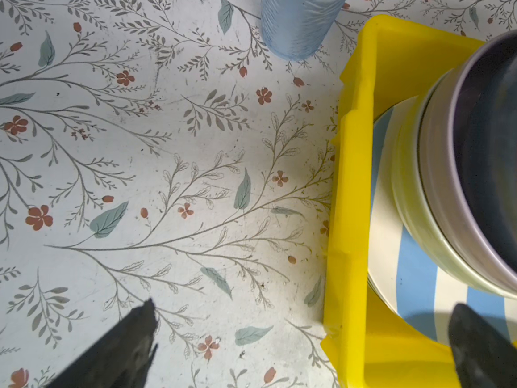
What is the fingertip distance to the blue-white striped plate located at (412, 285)?
Answer:
Approximately 176mm
